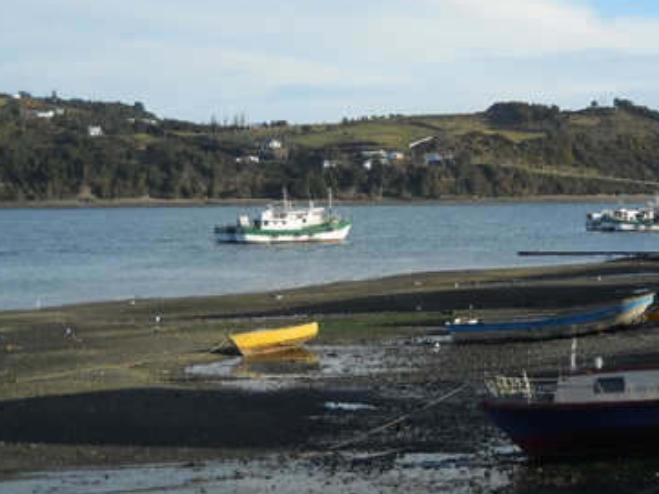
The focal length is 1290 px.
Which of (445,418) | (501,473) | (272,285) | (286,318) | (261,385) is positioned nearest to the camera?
(501,473)

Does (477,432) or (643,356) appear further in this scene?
(643,356)

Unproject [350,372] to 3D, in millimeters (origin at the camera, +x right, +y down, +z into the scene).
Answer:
(632, 3632, 37977)

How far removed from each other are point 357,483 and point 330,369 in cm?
1536

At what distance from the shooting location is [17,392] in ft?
117

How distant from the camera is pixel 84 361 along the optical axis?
42.7m

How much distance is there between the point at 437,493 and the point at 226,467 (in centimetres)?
483

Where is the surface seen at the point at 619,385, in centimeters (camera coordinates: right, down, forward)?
(547, 261, 2425)

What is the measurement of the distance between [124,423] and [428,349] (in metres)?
14.7

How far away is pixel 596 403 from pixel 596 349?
16294 mm

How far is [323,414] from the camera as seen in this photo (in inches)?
1211

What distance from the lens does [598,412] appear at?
77.2 feet

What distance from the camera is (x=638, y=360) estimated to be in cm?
3524

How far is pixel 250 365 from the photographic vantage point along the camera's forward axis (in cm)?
4047

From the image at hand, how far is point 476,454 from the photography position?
25.5 metres

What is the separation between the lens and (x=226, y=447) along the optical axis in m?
27.4

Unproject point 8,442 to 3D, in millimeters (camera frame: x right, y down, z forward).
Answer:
(-6911, 4174, 28951)

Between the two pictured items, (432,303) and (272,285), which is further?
(272,285)

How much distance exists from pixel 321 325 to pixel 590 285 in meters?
20.7

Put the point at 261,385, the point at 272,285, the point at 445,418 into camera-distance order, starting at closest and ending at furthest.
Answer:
1. the point at 445,418
2. the point at 261,385
3. the point at 272,285

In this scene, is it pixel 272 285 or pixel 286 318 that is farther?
pixel 272 285

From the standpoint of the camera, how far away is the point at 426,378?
118 feet

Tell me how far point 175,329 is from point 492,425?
26.4 m
